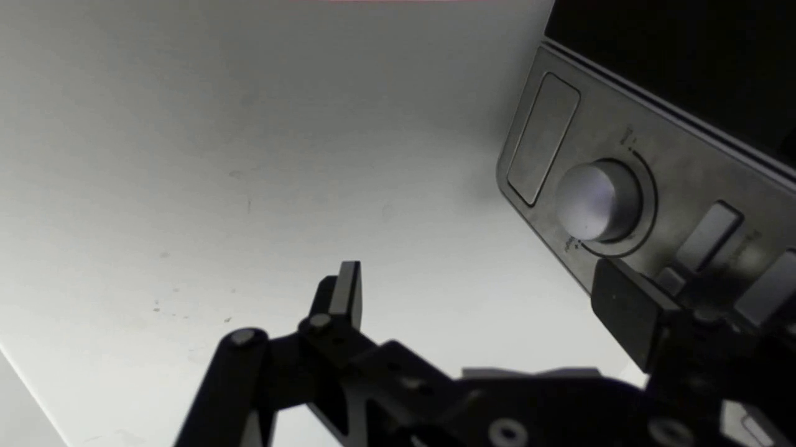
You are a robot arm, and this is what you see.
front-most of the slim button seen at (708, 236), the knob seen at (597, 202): the slim button
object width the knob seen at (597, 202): 31 mm
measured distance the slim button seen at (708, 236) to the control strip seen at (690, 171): 21 mm
